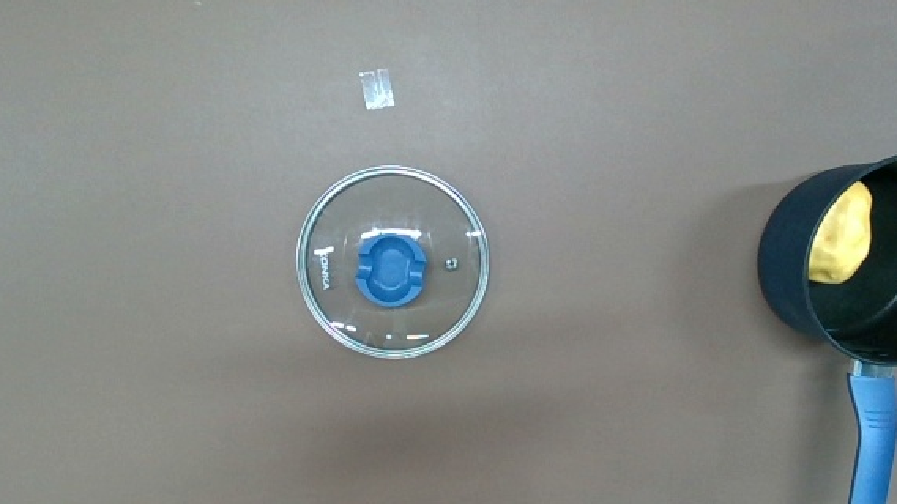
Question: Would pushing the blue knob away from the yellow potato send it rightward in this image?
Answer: no

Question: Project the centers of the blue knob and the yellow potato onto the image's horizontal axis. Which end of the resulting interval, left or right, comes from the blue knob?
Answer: left

